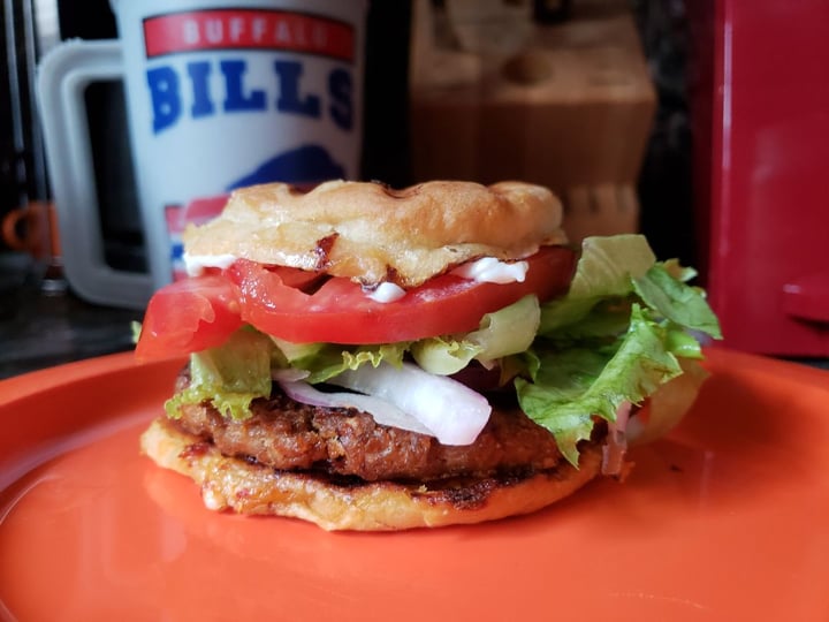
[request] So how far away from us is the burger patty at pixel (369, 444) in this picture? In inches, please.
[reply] The camera sees the burger patty at pixel (369, 444) at a depth of 10.0 in.
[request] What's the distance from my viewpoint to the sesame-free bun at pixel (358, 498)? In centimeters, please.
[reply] The estimated depth of the sesame-free bun at pixel (358, 498) from the camera is 25.3 cm.
